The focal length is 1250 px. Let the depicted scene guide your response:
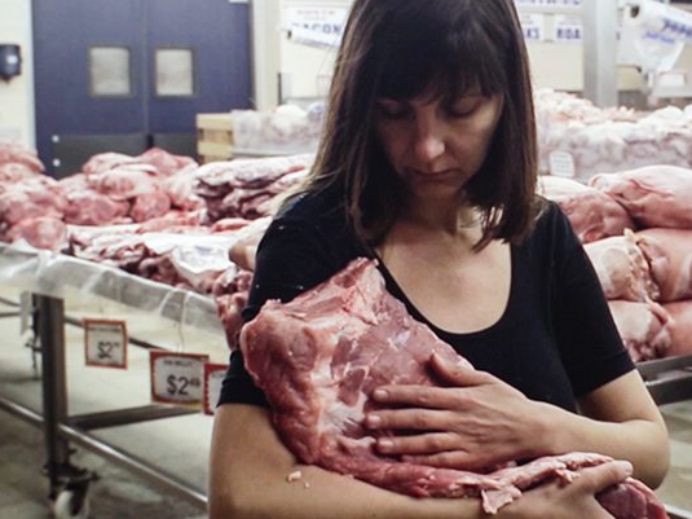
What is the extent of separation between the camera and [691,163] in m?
4.81

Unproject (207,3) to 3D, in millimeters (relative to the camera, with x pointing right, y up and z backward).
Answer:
(-1252, 2323, -11370)

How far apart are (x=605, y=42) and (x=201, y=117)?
3817 mm

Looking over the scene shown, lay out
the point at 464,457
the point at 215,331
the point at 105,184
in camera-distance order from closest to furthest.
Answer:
the point at 464,457 → the point at 215,331 → the point at 105,184

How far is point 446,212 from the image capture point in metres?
1.47

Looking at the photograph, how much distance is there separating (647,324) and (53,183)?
288cm

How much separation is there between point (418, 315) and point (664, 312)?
1.92 m

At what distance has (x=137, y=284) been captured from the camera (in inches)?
142

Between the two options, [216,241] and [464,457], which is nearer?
[464,457]

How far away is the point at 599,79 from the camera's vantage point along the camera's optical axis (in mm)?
5911

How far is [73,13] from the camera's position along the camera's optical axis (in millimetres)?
10755

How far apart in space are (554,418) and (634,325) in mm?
1801

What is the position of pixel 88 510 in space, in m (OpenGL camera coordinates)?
(-0.93, -0.91, -4.61)

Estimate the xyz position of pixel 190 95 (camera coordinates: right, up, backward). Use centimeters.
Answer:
(-141, 150, -1145)

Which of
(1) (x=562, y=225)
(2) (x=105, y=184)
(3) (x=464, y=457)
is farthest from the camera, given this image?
(2) (x=105, y=184)

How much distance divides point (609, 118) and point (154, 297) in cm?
261

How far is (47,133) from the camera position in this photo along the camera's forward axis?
10.8 meters

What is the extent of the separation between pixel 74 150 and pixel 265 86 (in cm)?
187

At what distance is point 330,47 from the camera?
707 cm

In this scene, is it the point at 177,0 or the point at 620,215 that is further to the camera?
the point at 177,0

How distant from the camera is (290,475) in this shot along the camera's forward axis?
4.17 ft

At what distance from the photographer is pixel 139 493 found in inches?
194
